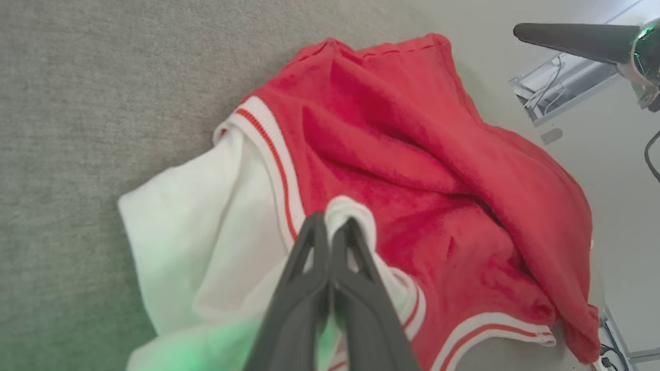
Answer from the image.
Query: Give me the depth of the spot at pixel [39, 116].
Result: 4.1 inches
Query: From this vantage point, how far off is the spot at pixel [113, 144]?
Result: 4.6 inches
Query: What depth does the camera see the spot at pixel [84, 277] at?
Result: 4.0 inches
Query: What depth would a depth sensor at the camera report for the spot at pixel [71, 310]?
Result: 3.8 inches
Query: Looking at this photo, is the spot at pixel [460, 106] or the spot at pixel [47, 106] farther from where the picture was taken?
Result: The spot at pixel [460, 106]
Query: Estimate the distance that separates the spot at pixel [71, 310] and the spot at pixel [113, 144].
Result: 1.9 inches
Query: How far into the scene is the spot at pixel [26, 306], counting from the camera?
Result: 3.6 inches
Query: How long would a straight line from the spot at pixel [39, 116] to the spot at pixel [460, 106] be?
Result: 10.5 inches
